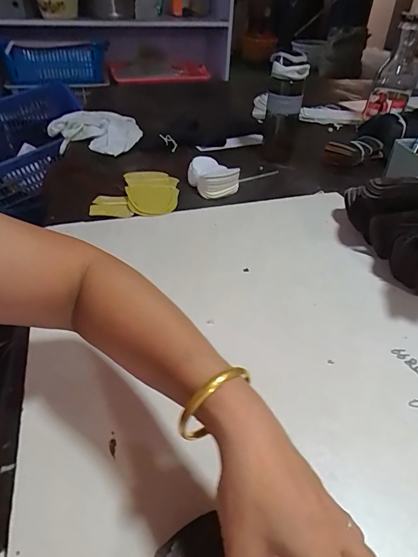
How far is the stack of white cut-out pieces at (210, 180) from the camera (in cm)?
78.5
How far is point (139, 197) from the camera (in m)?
0.749
